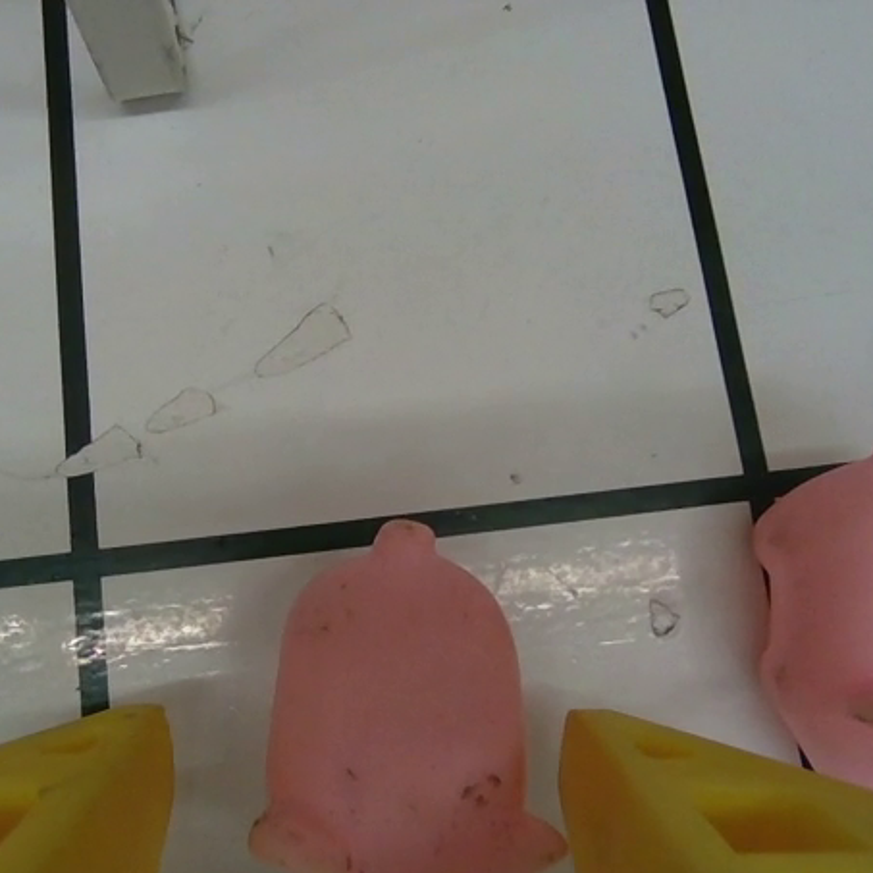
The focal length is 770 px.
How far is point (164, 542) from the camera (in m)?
0.110
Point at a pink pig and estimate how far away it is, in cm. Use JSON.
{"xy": [399, 742], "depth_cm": 8.2}
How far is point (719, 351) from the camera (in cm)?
11.8
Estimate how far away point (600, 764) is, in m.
0.080
